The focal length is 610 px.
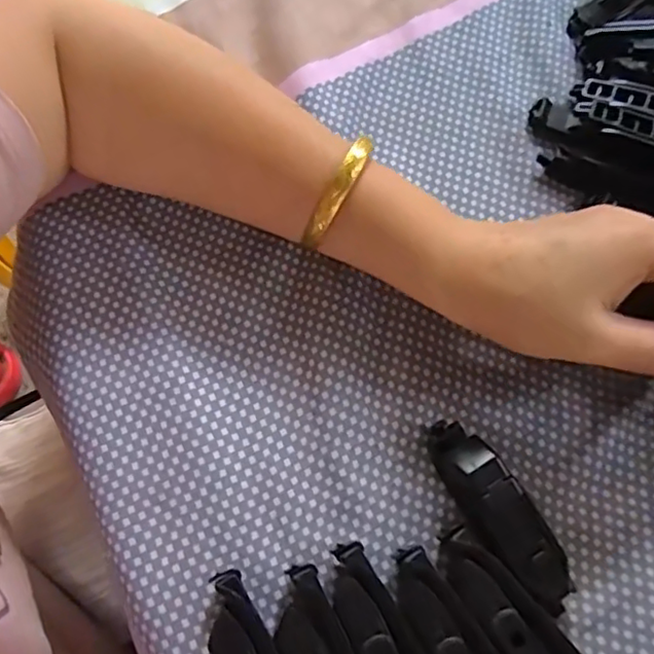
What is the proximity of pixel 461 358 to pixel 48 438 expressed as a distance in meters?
0.26

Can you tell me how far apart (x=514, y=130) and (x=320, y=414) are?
18.2 centimetres

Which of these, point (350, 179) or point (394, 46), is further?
point (394, 46)

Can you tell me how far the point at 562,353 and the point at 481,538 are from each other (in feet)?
0.26

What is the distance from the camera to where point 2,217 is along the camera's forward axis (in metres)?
0.23

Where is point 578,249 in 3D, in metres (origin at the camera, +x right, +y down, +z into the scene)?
(0.093, -0.030, 0.239)

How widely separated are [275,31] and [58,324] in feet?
0.64

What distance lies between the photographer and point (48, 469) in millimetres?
372

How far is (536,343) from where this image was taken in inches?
9.67

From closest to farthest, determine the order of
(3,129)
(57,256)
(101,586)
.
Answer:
(3,129), (57,256), (101,586)

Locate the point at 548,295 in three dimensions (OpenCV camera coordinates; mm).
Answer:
(81, -12, 236)

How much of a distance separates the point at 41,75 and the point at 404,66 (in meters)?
0.19

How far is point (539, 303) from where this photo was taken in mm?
237

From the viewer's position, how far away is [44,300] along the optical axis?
27.8cm

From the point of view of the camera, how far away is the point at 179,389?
0.882 feet

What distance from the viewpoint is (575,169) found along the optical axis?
1.045 feet

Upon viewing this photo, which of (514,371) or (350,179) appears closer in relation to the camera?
(350,179)

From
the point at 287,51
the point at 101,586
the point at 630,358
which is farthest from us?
the point at 101,586

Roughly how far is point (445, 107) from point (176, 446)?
0.727ft

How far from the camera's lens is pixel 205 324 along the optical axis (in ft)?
0.92

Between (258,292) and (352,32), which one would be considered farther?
(352,32)

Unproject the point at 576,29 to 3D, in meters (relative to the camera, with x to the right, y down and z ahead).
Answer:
(0.139, -0.168, 0.348)

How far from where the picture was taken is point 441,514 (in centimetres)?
26.9
